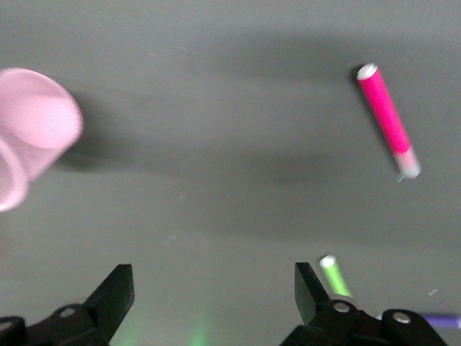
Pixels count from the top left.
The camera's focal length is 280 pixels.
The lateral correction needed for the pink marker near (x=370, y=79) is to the right.
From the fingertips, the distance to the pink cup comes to 24.2 cm.
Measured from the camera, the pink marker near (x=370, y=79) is 23.9 cm away.
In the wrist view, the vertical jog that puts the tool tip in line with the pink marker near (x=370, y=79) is 13.8 cm up.
